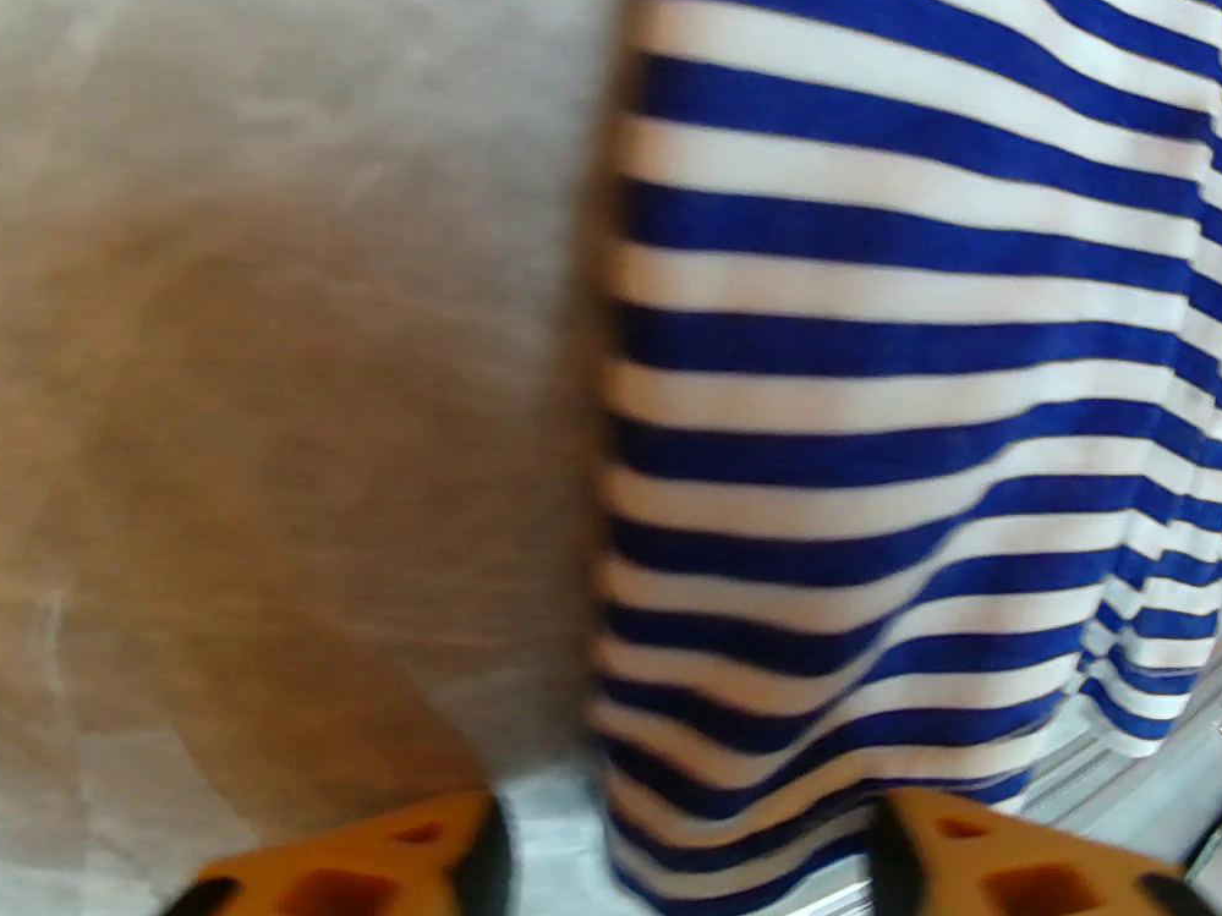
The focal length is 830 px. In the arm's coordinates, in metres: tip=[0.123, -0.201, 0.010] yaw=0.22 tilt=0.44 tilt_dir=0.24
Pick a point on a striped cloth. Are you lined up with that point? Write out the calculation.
Striped cloth: at (925, 241)
Going straight down, the gripper lands at: (626, 779)
Error right in the picture ≈ 0.025 m
Error up in the picture ≈ 0.065 m
Picture right, in the arm's axes = (cos(yaw), sin(yaw)) = (cos(0.22), sin(0.22)) = (0.976, 0.218)
Picture up, in the arm's axes = (-sin(yaw), cos(yaw)) = (-0.218, 0.976)
Move = error right * picture right + error up * picture up = 0.025 * (0.976, 0.218) + 0.065 * (-0.218, 0.976) = (0.010, 0.069) m
New position = tip + move = (0.123, -0.201) + (0.010, 0.069) = (0.133, -0.132) m
Length of the move = sqrt(0.010^2 + 0.069^2) = 0.070 m
Lined up (within 0.02 m)? 0.070 >= 0.02, so no
